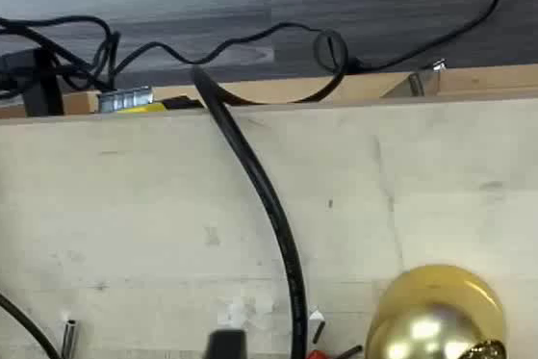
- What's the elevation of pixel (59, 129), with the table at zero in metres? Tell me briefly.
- Pixel (59, 129) is 0.000 m above the table.
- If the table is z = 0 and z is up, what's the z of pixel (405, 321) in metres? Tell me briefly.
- Pixel (405, 321) is 0.057 m above the table.
